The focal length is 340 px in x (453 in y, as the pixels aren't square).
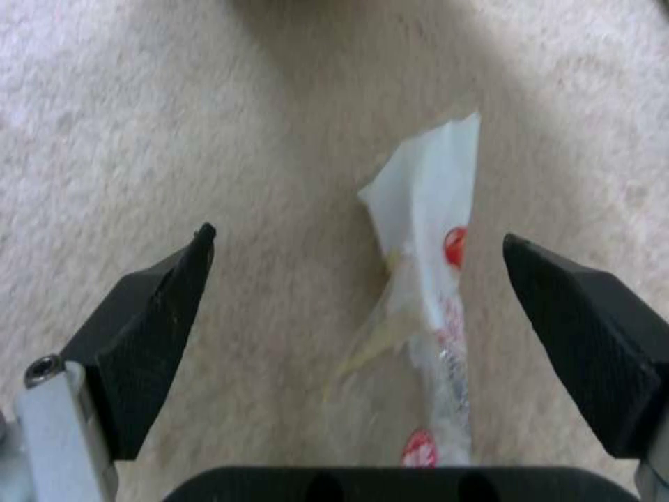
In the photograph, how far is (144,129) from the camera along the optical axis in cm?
17.4

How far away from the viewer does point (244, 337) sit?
141 millimetres

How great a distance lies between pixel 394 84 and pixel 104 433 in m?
0.191

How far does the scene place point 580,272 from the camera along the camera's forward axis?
9.1 centimetres

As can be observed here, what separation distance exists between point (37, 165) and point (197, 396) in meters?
0.116

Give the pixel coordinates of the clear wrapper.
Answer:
[432, 279]

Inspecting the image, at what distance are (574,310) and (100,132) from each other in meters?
0.206

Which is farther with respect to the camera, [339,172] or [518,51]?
[518,51]

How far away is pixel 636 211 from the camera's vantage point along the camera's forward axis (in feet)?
0.605

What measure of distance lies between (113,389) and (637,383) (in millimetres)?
108

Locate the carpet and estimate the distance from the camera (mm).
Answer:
(140, 125), 175 mm

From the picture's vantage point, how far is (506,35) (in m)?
0.233

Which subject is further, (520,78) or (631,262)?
(520,78)

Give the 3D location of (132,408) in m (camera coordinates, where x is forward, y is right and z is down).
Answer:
(0.076, -0.046, 0.027)

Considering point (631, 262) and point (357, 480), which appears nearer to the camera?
point (357, 480)

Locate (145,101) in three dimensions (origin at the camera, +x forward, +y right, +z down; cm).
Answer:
(18.1, -10.2, -6.0)

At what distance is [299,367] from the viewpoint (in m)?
0.139

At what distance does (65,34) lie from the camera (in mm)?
189

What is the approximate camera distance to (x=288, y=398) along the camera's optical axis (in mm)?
134
